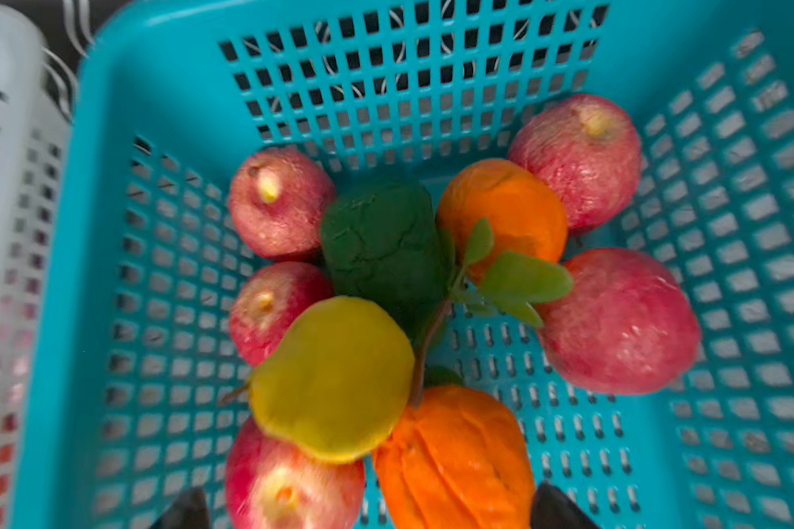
Q: If I poke the right side of the yellow fruit @ column 331, row 384, as seen in the image, does it move closer to the pink fruit @ column 620, row 336?
A: no
Q: From the viewpoint of someone facing the lens, which side is the yellow fruit @ column 331, row 384 on when compared to the pink fruit @ column 620, row 336, right or left?
A: right
